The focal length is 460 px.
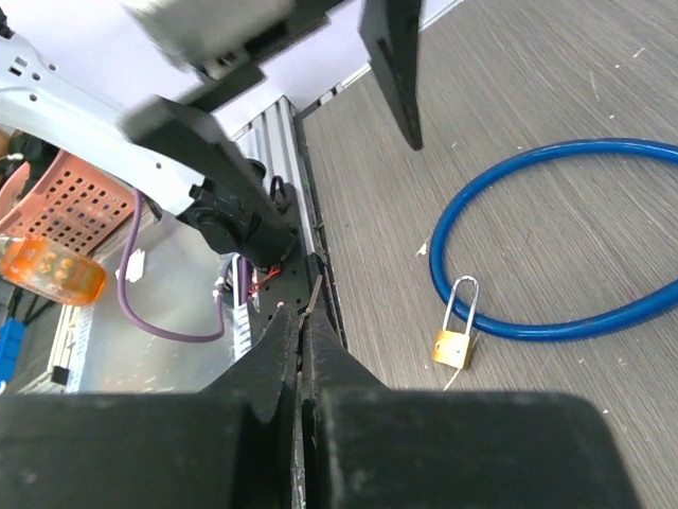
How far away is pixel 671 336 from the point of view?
297 millimetres

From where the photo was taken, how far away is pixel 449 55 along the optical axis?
0.552m

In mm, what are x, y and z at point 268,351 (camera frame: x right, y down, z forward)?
(-16, 21, 101)

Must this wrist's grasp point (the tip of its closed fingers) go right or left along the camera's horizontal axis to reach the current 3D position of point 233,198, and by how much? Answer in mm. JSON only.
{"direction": "left", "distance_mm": 93}

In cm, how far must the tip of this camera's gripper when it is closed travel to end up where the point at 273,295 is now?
37.4

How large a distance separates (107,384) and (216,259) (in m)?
0.246

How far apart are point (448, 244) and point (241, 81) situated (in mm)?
255

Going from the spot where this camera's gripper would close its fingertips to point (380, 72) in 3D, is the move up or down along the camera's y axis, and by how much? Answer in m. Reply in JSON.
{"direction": "up", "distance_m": 0.117}

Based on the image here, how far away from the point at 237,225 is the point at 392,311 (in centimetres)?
17.6

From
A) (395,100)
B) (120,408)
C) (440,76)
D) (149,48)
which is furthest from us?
(149,48)

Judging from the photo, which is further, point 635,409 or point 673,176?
point 673,176

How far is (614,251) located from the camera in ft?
1.117

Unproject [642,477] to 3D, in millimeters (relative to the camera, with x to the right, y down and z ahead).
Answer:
(175, 129, 272)

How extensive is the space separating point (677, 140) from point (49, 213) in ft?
2.965

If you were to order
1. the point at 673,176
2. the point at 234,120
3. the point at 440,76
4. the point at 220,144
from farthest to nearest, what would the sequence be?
the point at 234,120, the point at 440,76, the point at 673,176, the point at 220,144

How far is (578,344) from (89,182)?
0.789 metres

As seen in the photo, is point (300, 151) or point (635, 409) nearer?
point (635, 409)

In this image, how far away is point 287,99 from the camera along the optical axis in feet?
2.442

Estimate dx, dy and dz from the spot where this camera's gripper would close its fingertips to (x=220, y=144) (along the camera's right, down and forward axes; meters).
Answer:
(-0.046, -0.074, 0.076)

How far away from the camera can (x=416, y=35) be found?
0.712 ft

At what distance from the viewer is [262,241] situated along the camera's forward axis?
49.9cm

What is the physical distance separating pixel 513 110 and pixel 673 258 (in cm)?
20.6

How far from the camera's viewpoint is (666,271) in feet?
1.036

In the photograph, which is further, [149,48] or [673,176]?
[149,48]

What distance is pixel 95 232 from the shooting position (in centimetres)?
87.0

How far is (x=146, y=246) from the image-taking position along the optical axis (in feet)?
2.549

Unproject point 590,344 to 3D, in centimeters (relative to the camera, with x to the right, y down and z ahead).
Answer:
(17.0, 6.1, 32.0)
